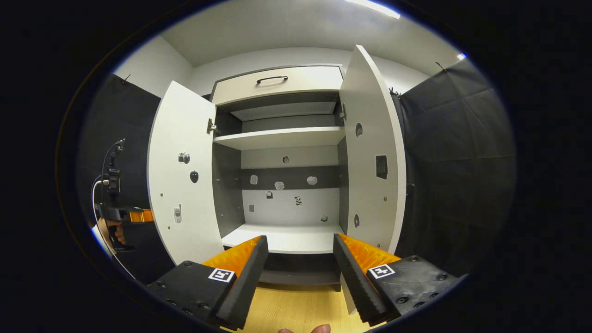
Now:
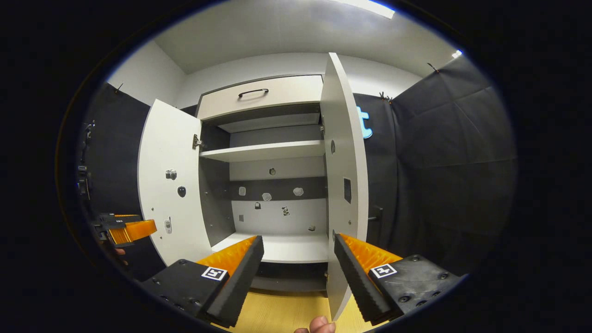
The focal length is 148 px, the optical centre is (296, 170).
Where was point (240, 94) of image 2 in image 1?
[258, 80]
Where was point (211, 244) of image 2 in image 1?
[221, 235]
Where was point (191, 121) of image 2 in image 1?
[206, 105]
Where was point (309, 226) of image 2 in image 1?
[321, 217]
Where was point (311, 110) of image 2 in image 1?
[328, 99]
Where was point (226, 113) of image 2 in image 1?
[243, 98]
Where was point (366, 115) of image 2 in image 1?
hidden
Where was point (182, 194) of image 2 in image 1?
[194, 179]
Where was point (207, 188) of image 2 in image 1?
[219, 176]
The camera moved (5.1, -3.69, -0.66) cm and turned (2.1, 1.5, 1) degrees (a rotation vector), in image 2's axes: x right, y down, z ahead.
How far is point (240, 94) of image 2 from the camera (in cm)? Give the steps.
In image 1: (258, 80)
Lens distortion: too large to triangulate
Depth by eye ≈ 45.6 cm
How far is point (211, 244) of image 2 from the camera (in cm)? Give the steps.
In image 1: (221, 235)
Lens distortion: too large to triangulate
Depth by eye ≈ 49.1 cm
